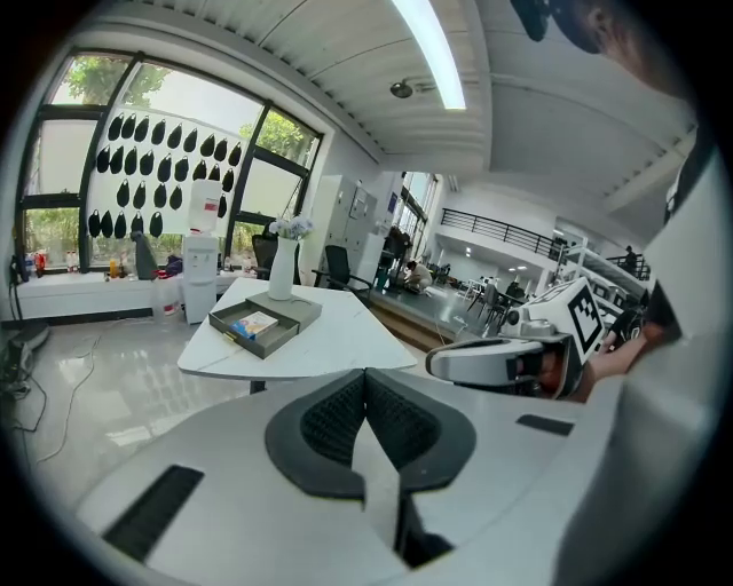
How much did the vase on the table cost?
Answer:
The photo can't show what the vase cost, so I can't tell.
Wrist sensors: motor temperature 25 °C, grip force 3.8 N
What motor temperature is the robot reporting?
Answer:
25 °C
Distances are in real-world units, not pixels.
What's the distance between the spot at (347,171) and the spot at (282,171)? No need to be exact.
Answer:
3 ft
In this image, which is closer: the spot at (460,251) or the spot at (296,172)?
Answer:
The spot at (296,172)
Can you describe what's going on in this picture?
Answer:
A fisheye view past a dark gripper shows a bright indoor space with a white table holding a vase of flowers and an open grey box, with big windows, a water dispenser and a few people in the background.
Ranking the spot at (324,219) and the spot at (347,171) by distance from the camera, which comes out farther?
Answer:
The spot at (347,171)
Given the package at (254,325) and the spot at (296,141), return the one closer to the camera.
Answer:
The package at (254,325)
